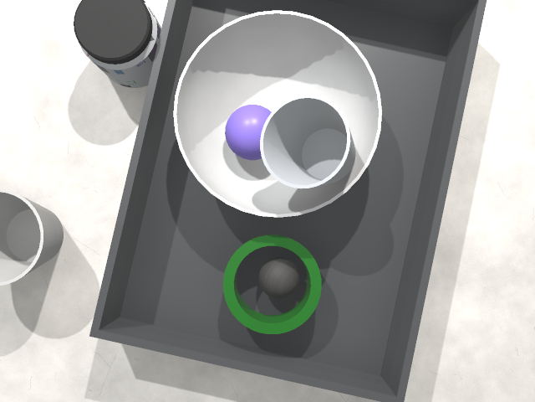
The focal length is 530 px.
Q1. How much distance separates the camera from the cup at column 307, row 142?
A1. 544 mm.

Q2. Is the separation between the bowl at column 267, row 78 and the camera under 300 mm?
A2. No.

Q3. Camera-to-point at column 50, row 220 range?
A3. 532 mm.

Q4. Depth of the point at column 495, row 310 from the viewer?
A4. 575 mm.

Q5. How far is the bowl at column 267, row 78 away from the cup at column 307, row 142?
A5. 89 mm.

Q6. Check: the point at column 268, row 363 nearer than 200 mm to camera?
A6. No.

